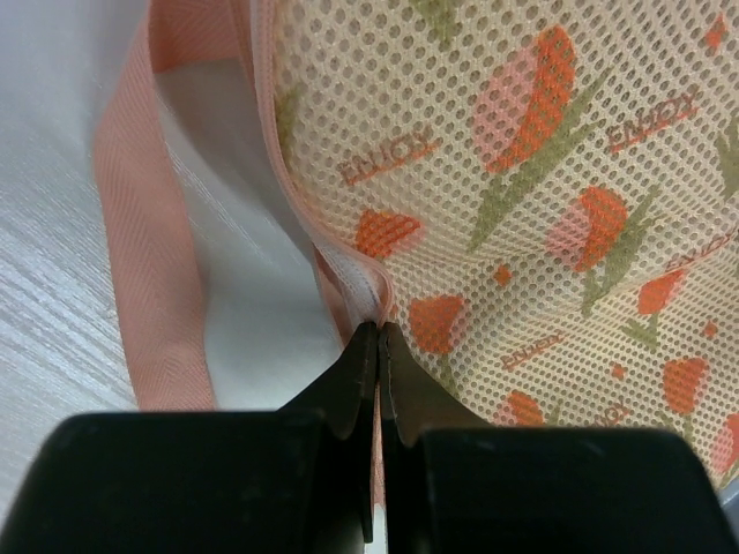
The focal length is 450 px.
How much is the distance from the point at 646,413 to the point at 80,281, in cm? No need to be exact. Digits only.
Answer: 21
Verify: the point at 84,289 has smaller depth from the camera than the point at 308,442.
Answer: No
Tell me how far it is between the point at 602,536 and the point at 568,208. Measure in cm. No need to be exact. Digits only.
Answer: 12
What depth does the camera see the point at 646,413 at, in cm? No need to be exact. Digits only.
Answer: 19
Which of these is closer to the viewer: the point at 80,281 or the point at 602,536?
Answer: point at 602,536
Which has the larger distance to the camera, the point at 568,208 or the point at 56,513?
Answer: point at 568,208
How far do you reckon the point at 308,442 is from the point at 84,289, in cm? No need to be exact. Digits only.
Answer: 11
